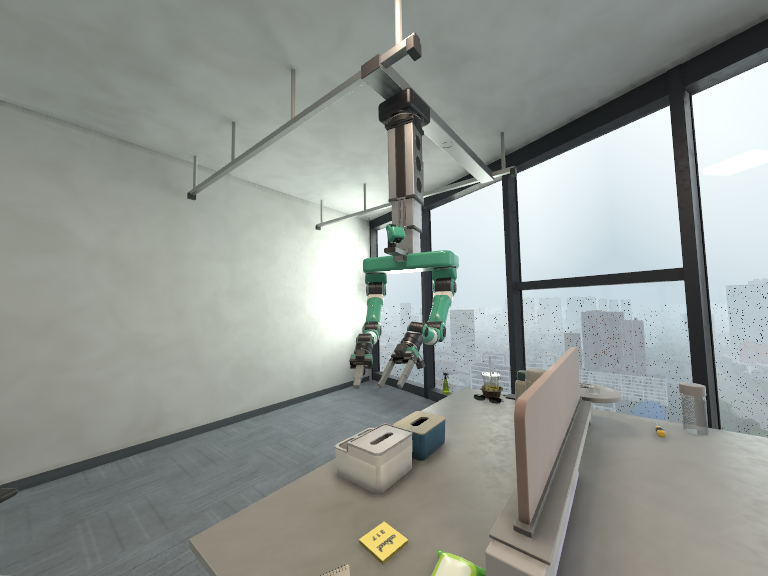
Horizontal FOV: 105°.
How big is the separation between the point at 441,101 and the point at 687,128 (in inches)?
62.98

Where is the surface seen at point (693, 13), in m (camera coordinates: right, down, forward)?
(1.659, -1.472, 1.567)

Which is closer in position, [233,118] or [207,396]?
[233,118]

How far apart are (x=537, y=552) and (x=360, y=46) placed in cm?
226.6

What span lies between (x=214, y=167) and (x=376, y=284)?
8.818 feet

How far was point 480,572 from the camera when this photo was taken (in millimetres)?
533

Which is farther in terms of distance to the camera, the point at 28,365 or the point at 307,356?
the point at 307,356

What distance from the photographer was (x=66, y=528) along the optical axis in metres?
1.710

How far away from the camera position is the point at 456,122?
8.089 ft

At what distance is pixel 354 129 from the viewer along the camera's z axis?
2.537 m

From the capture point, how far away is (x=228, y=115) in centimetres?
232.4

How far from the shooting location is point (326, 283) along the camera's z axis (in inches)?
172.77

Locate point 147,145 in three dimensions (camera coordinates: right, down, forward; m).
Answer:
(-2.205, -1.329, 2.725)

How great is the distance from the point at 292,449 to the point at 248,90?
2.895 metres

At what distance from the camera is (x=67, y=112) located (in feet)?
7.399

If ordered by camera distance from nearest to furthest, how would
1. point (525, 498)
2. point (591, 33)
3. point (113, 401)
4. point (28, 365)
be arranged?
point (525, 498) → point (591, 33) → point (28, 365) → point (113, 401)

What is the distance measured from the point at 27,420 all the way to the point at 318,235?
127.41 inches

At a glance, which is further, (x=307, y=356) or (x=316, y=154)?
(x=307, y=356)

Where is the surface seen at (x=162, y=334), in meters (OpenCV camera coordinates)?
(-2.107, 0.442, 2.781)

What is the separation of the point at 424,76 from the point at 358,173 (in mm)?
1523

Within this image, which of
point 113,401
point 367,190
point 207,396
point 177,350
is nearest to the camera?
point 113,401

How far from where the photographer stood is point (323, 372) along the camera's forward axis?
4.255 metres

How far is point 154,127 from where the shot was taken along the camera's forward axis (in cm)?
245.9
